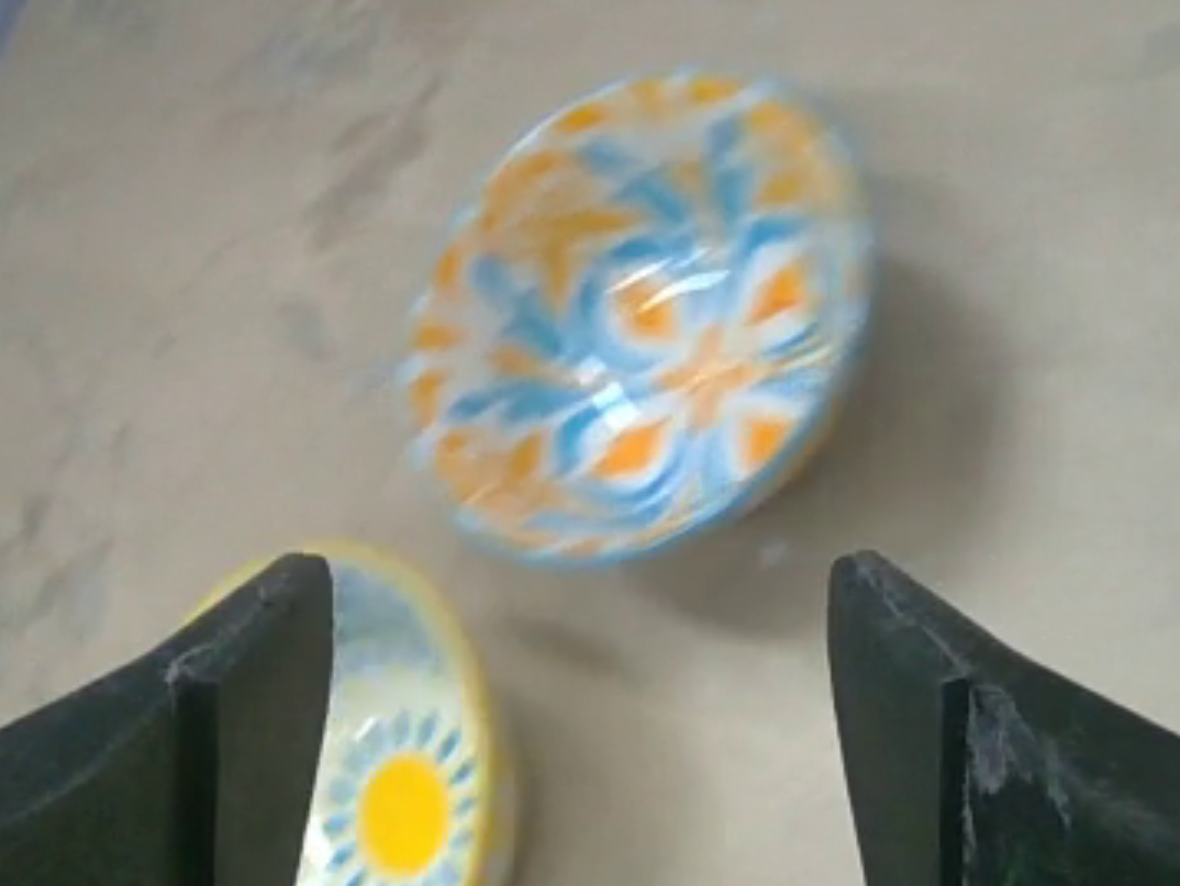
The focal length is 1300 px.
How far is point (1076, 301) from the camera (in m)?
0.293
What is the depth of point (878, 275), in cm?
32.2
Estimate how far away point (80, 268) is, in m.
0.520
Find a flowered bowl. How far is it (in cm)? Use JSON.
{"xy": [644, 304], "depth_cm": 34.4}
